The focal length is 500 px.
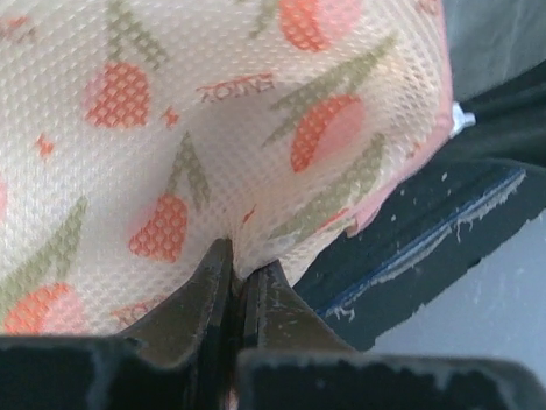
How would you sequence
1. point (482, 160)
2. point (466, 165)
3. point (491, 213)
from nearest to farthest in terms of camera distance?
point (482, 160)
point (466, 165)
point (491, 213)

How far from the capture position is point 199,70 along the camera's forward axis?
0.457 feet

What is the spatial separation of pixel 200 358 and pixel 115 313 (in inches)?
3.66

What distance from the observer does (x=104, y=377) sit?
0.033 meters

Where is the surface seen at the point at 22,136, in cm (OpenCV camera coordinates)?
(-7.0, -1.9, 13.8)

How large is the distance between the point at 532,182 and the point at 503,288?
0.288ft

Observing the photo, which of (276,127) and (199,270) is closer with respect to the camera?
(199,270)

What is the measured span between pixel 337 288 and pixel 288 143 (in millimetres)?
161

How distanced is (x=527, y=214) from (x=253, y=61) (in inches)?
11.41

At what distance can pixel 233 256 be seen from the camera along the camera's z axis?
12.5 cm

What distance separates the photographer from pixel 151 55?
0.136 metres

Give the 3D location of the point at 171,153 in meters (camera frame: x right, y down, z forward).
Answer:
(-0.030, -0.015, 0.148)

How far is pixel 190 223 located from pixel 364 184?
0.177 feet

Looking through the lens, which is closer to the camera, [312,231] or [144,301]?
[312,231]

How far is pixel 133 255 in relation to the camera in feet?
0.498

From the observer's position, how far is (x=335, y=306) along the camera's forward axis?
0.942ft

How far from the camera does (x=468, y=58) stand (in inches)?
10.61

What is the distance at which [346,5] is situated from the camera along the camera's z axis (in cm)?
13.3

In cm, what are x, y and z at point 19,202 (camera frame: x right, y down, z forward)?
(-7.3, -0.1, 14.3)

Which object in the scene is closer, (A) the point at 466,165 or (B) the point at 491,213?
(A) the point at 466,165

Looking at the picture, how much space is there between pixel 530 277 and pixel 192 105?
1.145 ft

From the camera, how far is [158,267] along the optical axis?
5.98 inches

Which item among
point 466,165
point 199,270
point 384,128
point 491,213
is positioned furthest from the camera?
point 491,213
